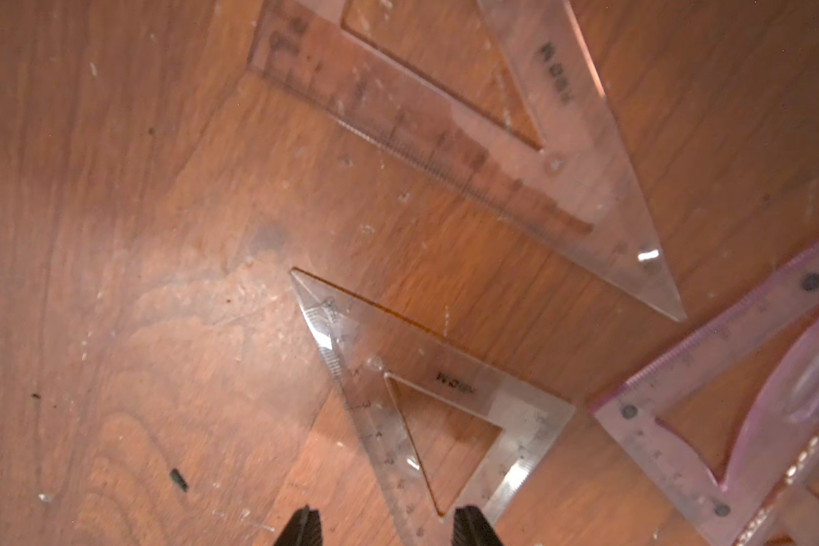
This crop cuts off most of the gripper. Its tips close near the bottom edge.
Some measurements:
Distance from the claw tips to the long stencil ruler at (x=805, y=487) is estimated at 0.13 m.
